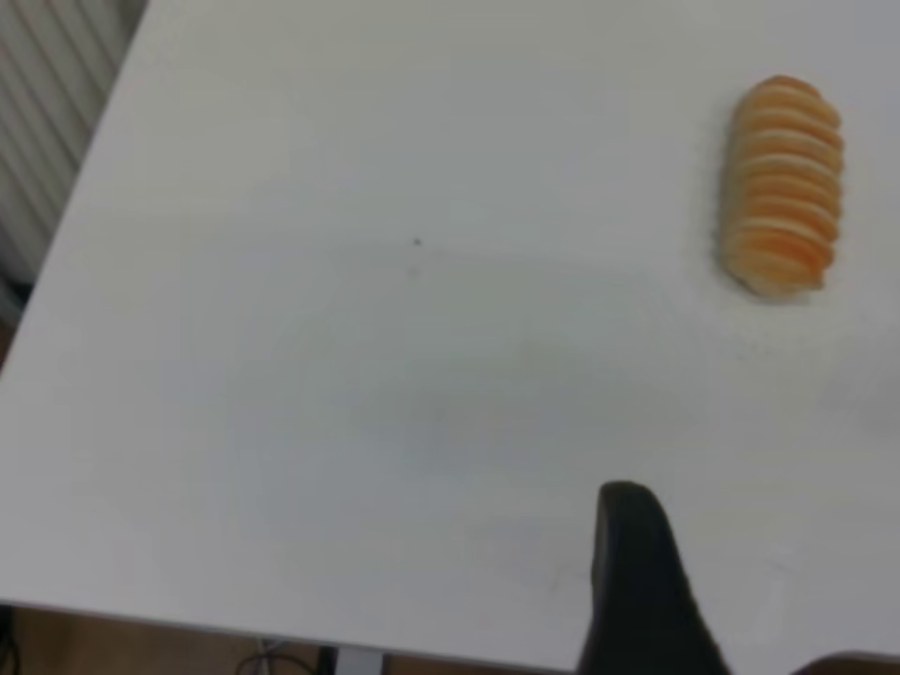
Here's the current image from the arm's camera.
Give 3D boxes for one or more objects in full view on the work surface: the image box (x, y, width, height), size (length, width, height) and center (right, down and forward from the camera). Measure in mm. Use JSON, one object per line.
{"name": "orange striped bread roll", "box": [720, 76, 124, 222], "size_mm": [140, 61, 39], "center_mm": [191, -88, 504]}

